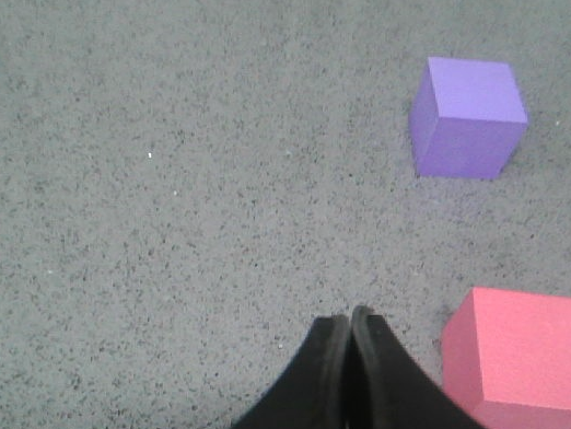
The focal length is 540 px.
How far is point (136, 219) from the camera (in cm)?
34.0
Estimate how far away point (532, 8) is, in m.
0.55
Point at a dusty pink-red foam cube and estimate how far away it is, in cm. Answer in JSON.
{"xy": [523, 372], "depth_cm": 25.2}
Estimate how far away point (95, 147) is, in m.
0.37
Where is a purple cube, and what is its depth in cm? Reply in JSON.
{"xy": [467, 114], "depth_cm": 35.0}
